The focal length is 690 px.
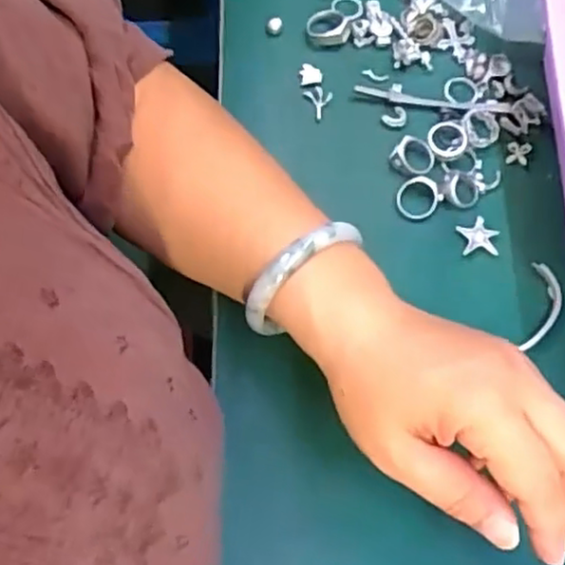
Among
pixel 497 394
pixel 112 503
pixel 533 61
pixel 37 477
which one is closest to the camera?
pixel 37 477

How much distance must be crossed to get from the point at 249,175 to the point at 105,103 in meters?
0.076

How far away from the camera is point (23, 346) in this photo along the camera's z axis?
0.689 feet

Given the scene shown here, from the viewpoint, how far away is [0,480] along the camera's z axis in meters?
0.200

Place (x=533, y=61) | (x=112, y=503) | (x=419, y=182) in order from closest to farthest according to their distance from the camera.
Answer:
(x=112, y=503) < (x=419, y=182) < (x=533, y=61)

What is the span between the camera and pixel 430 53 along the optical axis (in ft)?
1.442

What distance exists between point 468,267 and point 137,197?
0.189 metres

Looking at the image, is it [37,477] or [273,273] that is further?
[273,273]

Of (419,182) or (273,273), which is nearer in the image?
(273,273)

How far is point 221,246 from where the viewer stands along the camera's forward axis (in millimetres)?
339

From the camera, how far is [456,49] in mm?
444

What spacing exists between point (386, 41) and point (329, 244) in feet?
0.637

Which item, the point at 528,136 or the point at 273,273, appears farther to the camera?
the point at 528,136

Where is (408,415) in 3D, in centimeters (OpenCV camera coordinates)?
(4.9, 5.1, 27.1)

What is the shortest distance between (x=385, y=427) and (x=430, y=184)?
6.86 inches

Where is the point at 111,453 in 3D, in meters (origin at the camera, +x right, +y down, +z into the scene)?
(-0.056, 0.056, 0.228)

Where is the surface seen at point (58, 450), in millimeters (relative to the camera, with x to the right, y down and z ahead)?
(-69, 52, 212)

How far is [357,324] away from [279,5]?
249 millimetres

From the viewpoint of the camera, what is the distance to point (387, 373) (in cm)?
27.3

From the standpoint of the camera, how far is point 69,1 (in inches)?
12.21

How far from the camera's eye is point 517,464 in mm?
255

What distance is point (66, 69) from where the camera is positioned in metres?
0.292
